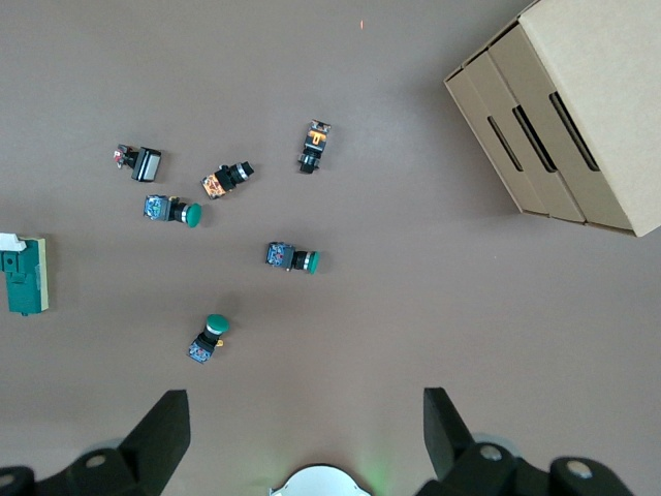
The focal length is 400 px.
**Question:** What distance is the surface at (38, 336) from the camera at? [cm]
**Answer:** About 67.2 cm from the camera.

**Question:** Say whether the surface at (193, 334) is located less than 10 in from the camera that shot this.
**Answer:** No

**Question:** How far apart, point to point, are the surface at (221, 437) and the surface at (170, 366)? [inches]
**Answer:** The distance is about 6.3 in.

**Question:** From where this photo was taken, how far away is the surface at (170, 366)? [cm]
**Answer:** Looks like 68.3 cm.

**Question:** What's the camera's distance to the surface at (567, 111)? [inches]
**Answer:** The camera is 14.6 in from the surface at (567, 111).

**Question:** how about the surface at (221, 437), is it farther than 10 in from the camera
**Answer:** Yes

